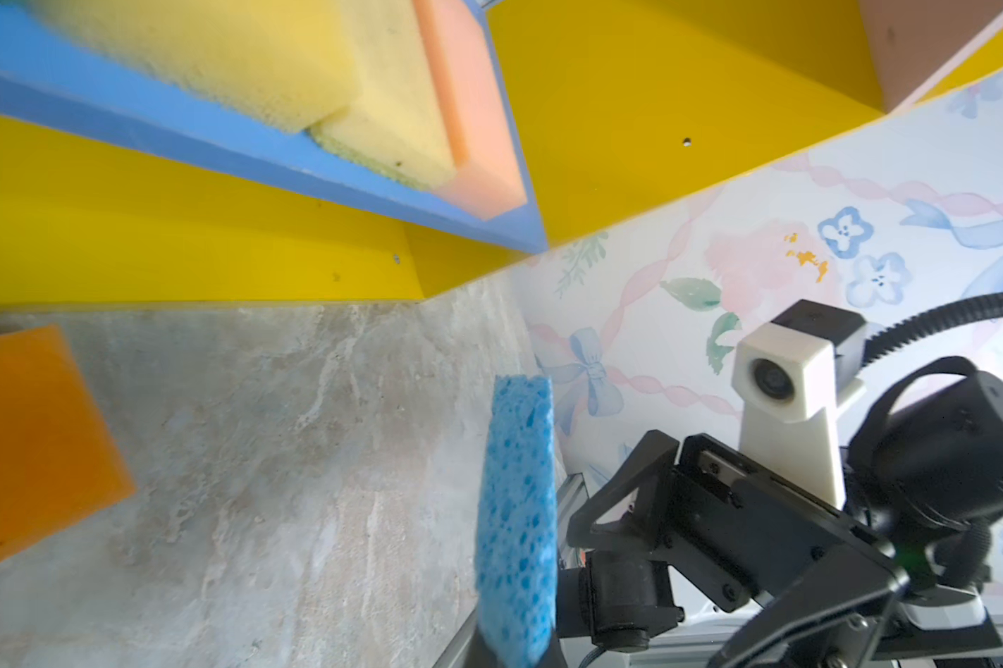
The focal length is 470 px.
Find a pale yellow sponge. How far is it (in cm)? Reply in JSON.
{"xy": [208, 3], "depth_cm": 10.2}
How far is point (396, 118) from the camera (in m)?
0.171
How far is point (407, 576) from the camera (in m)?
0.359
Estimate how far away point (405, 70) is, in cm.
18.8
